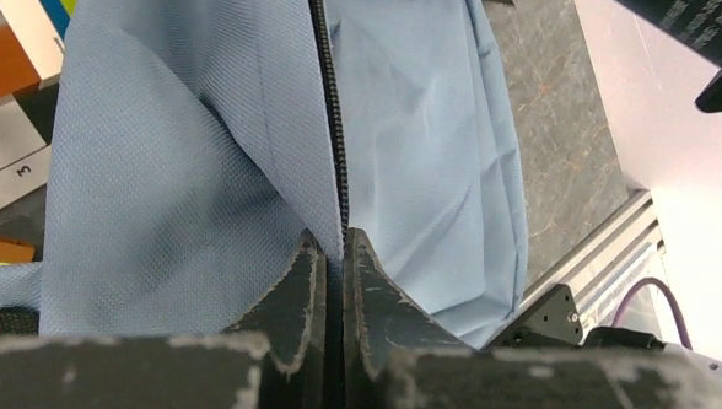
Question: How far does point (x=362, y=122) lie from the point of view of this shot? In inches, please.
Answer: 13.9

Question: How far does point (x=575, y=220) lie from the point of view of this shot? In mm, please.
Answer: 597

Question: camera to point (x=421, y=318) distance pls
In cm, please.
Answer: 8.7

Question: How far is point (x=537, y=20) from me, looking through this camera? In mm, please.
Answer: 557

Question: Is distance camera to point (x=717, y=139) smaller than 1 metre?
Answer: yep

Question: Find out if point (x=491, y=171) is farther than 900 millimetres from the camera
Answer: nope

